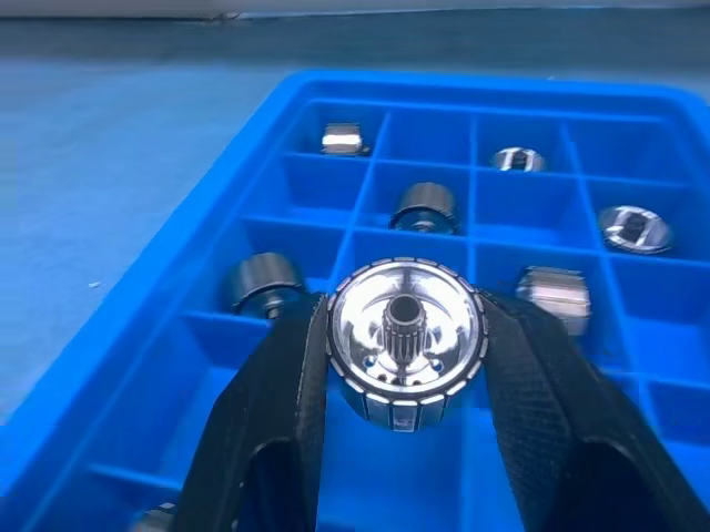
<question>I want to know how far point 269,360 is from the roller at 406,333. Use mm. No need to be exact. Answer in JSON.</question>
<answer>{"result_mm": 31}</answer>
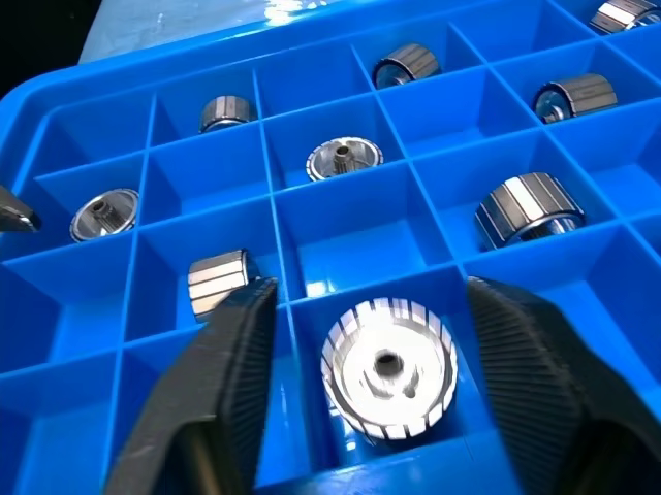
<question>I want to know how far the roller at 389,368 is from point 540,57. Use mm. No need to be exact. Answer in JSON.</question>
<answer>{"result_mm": 166}</answer>
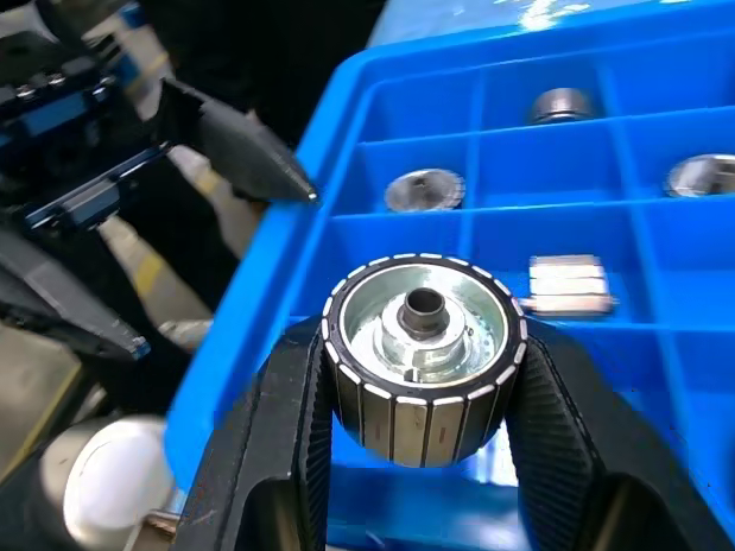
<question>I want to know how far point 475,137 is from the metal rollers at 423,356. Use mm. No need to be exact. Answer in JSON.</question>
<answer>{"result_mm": 138}</answer>
